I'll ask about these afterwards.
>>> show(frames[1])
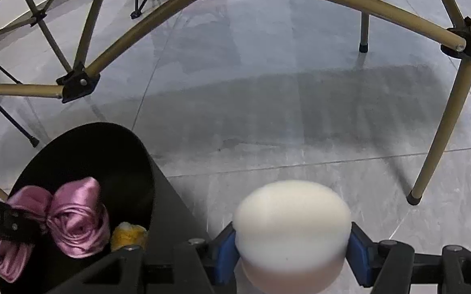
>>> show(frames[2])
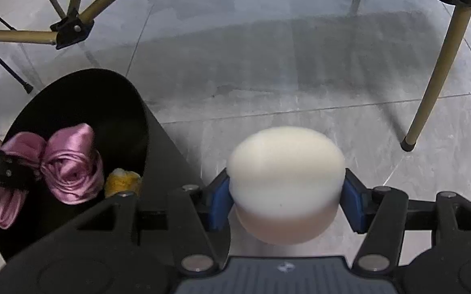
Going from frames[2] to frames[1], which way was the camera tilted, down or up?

up

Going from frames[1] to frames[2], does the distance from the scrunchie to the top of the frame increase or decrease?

decrease

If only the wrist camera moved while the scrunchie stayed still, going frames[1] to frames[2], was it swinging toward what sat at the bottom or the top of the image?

the bottom

